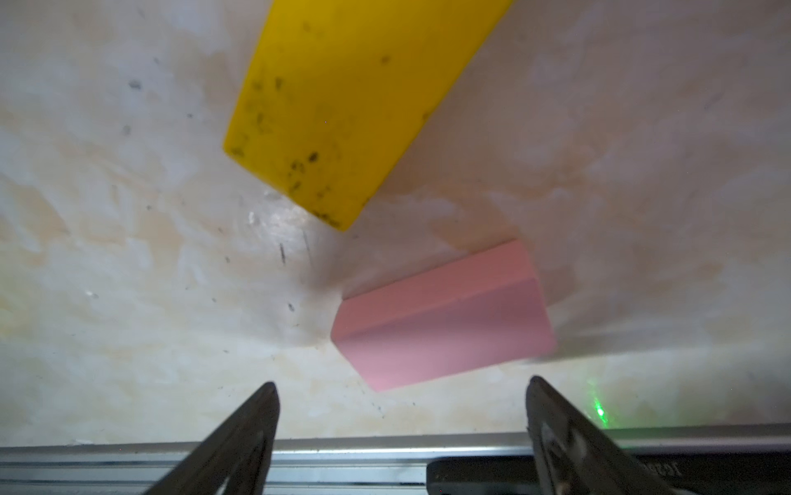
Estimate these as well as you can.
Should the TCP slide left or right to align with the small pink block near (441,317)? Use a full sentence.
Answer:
To bring the tool in line with the small pink block near (441,317), nudge it right.
